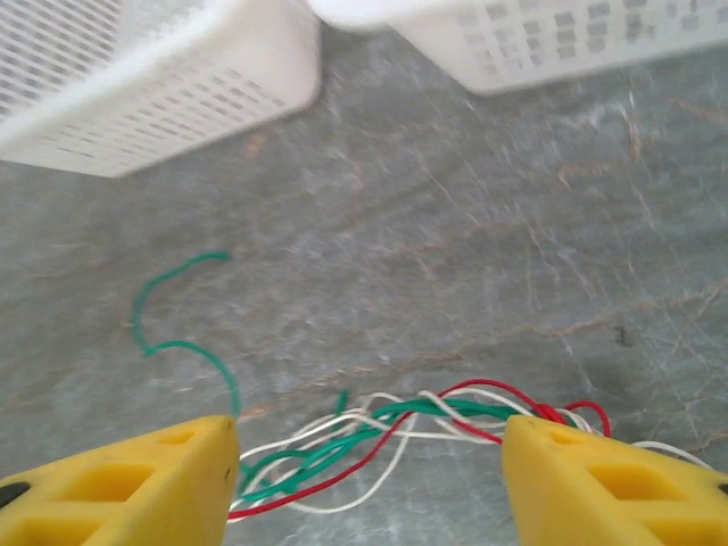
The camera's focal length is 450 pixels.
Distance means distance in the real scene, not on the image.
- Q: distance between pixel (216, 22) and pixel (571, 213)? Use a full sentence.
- From pixel (216, 22) to pixel (571, 213) it is 16.7 centimetres.
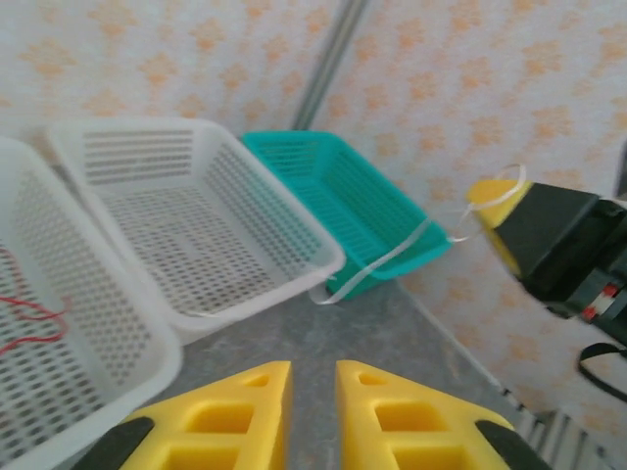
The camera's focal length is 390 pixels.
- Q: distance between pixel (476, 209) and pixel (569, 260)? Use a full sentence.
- From pixel (476, 209) to pixel (569, 260) it is 5.8 centimetres.
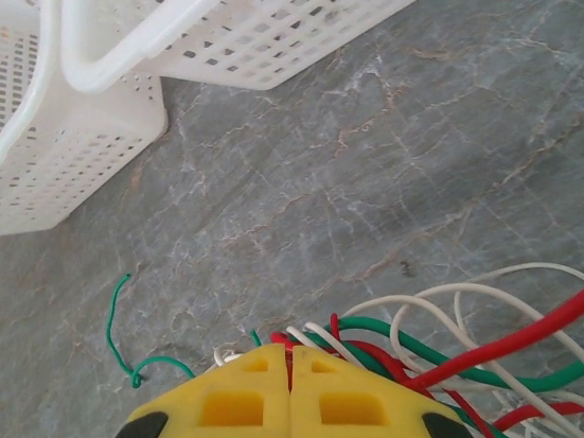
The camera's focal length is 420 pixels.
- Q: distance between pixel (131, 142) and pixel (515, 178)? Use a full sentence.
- From pixel (131, 142) to pixel (515, 178) it is 25.0 centimetres.
